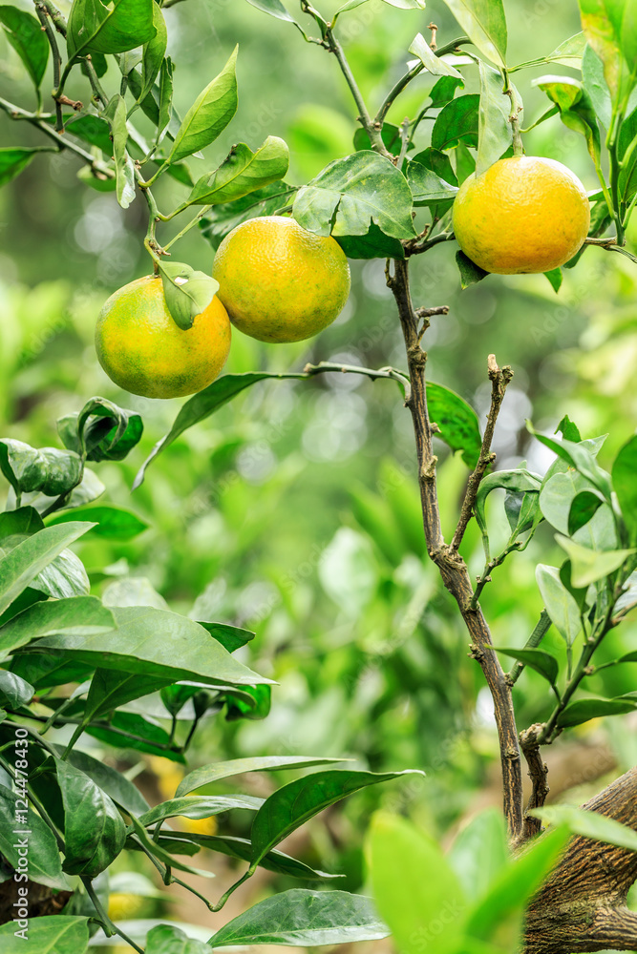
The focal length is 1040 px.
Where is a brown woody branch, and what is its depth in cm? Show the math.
Location: (449, 556)
Edges: (387, 270), (520, 828)
Apparent size = √((520 - 387)² + (828 - 270)²) = 574 px
Physical size ≈ 27.7 cm
Depth = focal length × physical size / apparent size = 1040 × 27.7 / 574 = 50.2 cm
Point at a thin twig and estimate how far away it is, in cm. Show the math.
Location: (485, 448)
Edges: (455, 551), (506, 364)
Apparent size = √((506 - 455)² + (551 - 364)²) = 194 px
Physical size ≈ 8.7 cm
Depth = focal length × physical size / apparent size = 1040 × 8.7 / 194 = 46.6 cm
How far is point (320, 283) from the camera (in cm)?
51.6
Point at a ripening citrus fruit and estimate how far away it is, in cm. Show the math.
Location: (521, 216)
Edges: (454, 227), (588, 204)
Apparent size = √((588 - 454)² + (227 - 204)²) = 136 px
Physical size ≈ 6.3 cm
Depth = focal length × physical size / apparent size = 1040 × 6.3 / 136 = 48.2 cm
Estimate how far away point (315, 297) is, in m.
0.515
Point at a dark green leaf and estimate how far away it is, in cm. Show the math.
Location: (304, 921)
Edges: (210, 938), (376, 915)
Apparent size = √((376 - 210)² + (938 - 915)²) = 168 px
Physical size ≈ 7.5 cm
Depth = focal length × physical size / apparent size = 1040 × 7.5 / 168 = 46.4 cm
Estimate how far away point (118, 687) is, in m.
0.482
